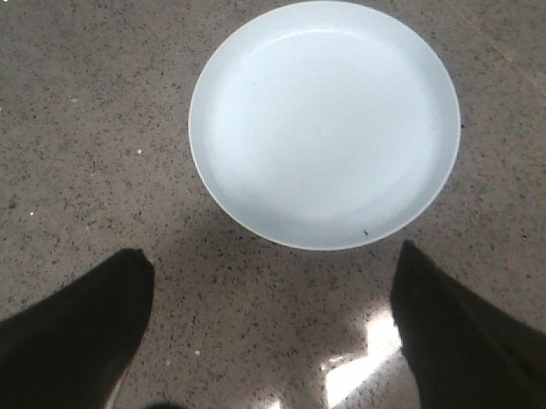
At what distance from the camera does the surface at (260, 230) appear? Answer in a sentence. The picture puts the surface at (260, 230) at a depth of 27 cm.
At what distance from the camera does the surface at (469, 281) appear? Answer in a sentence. The picture puts the surface at (469, 281) at a depth of 28 cm.
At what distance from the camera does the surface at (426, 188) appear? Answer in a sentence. The picture puts the surface at (426, 188) at a depth of 28 cm.
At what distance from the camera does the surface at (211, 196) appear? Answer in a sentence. The picture puts the surface at (211, 196) at a depth of 30 cm.
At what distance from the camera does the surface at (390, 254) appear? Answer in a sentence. The picture puts the surface at (390, 254) at a depth of 28 cm.
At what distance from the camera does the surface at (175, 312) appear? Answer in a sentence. The picture puts the surface at (175, 312) at a depth of 28 cm.
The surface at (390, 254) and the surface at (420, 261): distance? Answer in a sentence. A string stretched from the surface at (390, 254) to the surface at (420, 261) would measure 19 cm.
